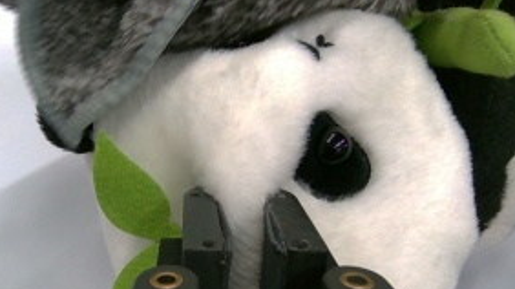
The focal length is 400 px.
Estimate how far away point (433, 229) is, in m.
0.10
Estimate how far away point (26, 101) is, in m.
0.25
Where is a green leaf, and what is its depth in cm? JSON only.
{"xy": [134, 202], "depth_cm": 13.2}
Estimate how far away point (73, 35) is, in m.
0.13
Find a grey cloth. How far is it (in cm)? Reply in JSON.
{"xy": [95, 15], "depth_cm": 13.4}
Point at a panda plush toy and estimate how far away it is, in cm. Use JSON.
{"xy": [247, 88], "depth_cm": 12.2}
